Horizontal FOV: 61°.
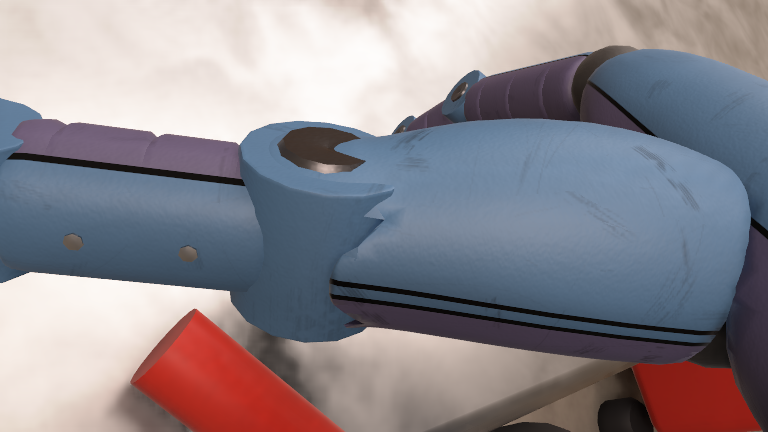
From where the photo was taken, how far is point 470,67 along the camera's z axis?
1.310 ft

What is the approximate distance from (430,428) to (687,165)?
0.238 metres

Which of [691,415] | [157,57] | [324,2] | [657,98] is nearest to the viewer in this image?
[657,98]

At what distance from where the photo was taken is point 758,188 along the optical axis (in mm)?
79

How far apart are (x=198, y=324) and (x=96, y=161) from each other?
0.510 ft

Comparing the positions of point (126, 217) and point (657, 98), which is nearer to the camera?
point (126, 217)

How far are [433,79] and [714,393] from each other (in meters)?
1.258

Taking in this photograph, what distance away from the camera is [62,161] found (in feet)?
0.233

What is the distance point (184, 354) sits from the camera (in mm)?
211

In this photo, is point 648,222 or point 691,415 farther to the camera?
point 691,415

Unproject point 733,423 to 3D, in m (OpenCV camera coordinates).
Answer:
(0.711, 0.422, 1.333)

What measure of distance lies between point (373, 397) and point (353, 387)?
11mm

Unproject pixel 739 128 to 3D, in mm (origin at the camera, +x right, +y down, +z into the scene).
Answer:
(48, -12, 88)

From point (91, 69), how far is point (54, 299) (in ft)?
0.306

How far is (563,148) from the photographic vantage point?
3.02 inches

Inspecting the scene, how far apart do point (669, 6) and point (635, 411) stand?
1.194 m

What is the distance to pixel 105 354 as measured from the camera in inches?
8.92

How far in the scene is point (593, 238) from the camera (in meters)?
0.073

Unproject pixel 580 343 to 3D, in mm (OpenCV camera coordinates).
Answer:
(24, 15, 79)

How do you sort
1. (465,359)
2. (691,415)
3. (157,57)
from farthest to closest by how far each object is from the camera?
1. (691,415)
2. (465,359)
3. (157,57)

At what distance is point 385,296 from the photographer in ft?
0.245

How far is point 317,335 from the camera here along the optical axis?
7.9 cm

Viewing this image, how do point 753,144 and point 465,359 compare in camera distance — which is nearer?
point 753,144
